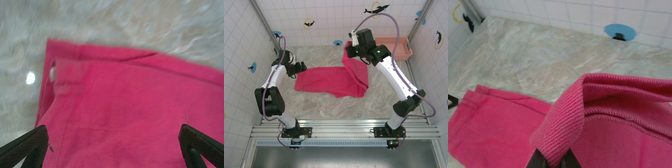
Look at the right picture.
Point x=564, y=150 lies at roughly 8.4 cm from the camera.
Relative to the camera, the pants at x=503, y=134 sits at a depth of 47.4 cm.
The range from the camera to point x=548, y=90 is 53.0 cm.
